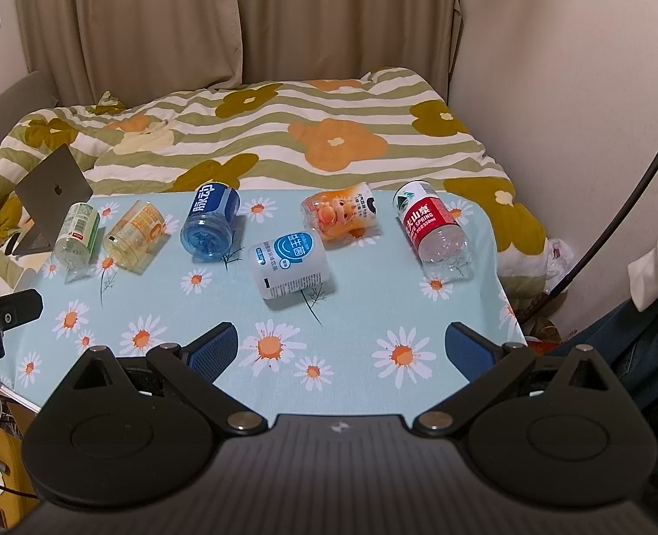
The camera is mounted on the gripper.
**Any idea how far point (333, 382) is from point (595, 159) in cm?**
77.0

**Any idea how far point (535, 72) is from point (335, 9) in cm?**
90.4

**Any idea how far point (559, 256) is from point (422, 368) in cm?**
66.1

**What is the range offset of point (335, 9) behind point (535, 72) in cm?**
41.0

